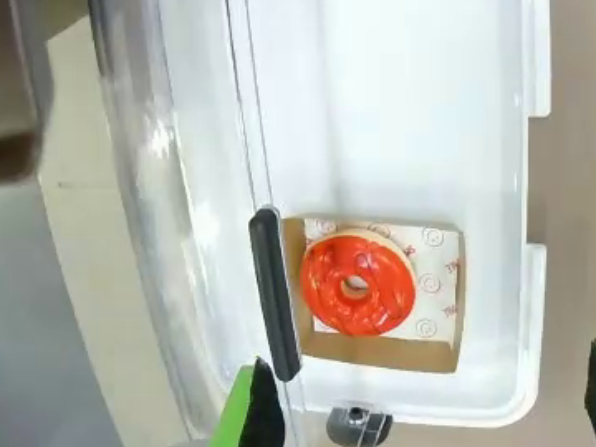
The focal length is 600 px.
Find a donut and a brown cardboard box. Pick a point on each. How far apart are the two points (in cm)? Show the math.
Donut: at (358, 283), depth ≈ 47.3 cm
Brown cardboard box: at (381, 351), depth ≈ 49.4 cm
Difference in the image plane ≈ 6.4 cm
Depth difference = 49.4 − 47.3 = 2.1 cm
Total distance = √(difference in the image plane² + depth difference²) = √(6.4² + 2.1²) = 6.7 cm
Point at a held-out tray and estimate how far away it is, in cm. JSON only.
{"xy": [325, 48], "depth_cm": 43.5}
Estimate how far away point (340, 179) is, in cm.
46.9
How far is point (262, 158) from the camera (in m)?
0.47
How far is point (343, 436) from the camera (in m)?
0.49
